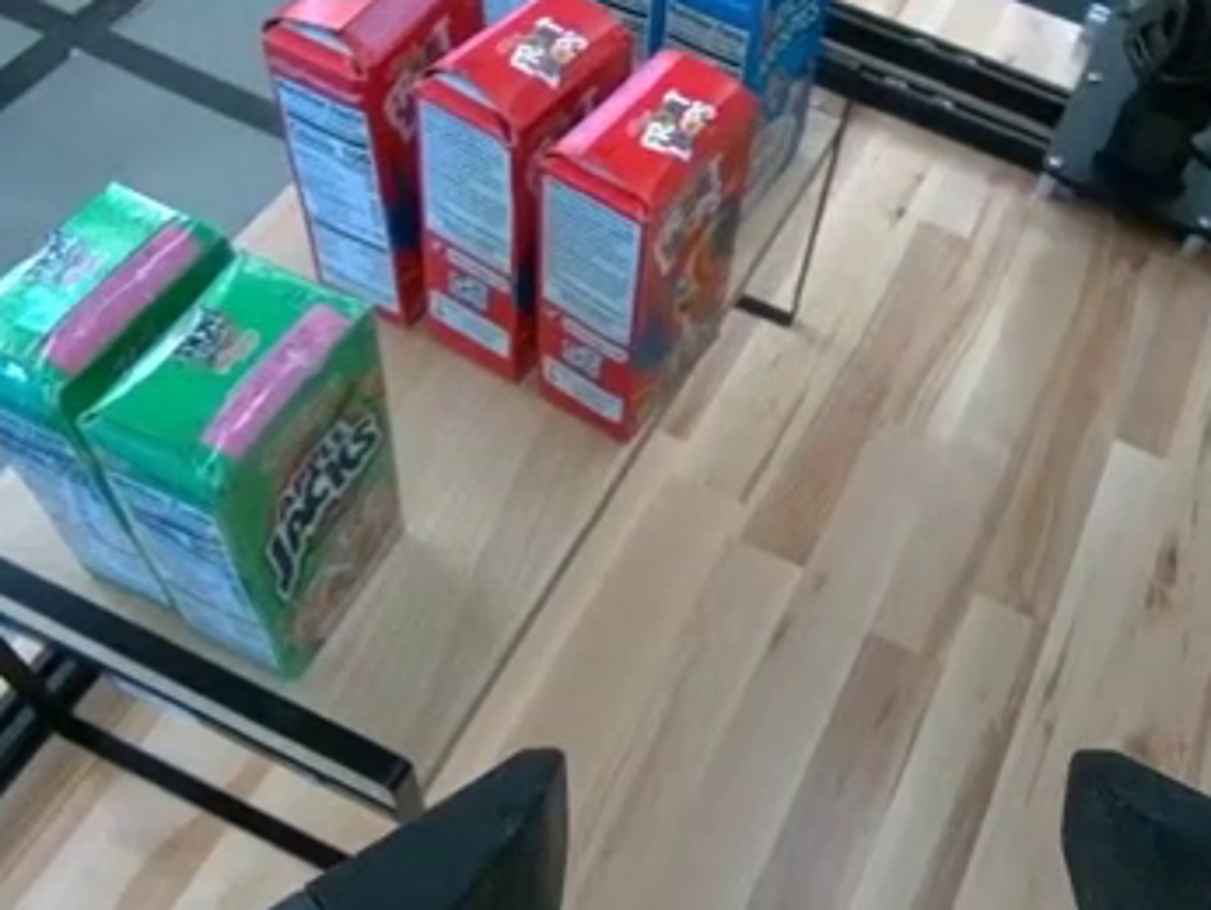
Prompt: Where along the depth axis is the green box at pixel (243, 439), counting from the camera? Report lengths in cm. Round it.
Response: 29 cm

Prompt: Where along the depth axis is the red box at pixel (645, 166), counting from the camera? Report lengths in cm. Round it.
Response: 35 cm

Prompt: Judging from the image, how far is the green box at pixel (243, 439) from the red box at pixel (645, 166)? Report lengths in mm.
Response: 149 mm

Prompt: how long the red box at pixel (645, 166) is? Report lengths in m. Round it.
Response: 0.13 m

